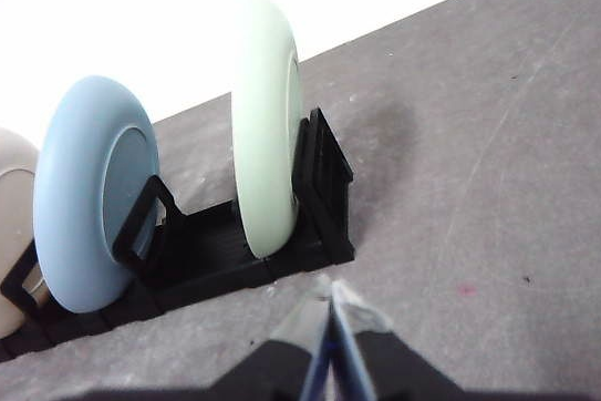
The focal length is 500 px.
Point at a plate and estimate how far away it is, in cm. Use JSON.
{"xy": [97, 160], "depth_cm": 36.4}
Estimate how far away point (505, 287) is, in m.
0.31
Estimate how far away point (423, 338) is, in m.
0.31
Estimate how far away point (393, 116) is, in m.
0.53
